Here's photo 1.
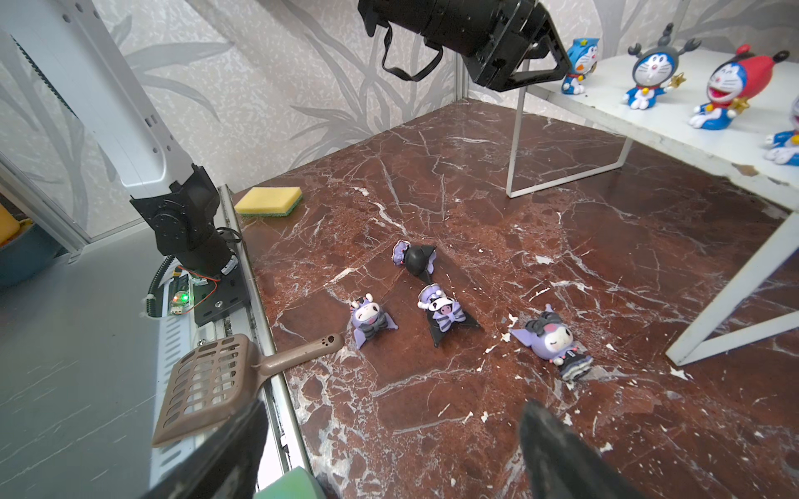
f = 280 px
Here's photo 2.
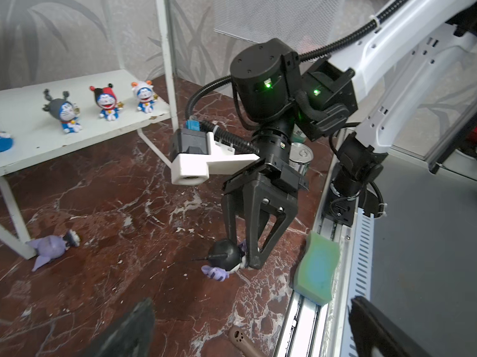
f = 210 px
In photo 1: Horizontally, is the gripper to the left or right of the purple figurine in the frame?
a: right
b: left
b: left

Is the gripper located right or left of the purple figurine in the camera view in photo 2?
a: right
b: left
a: right

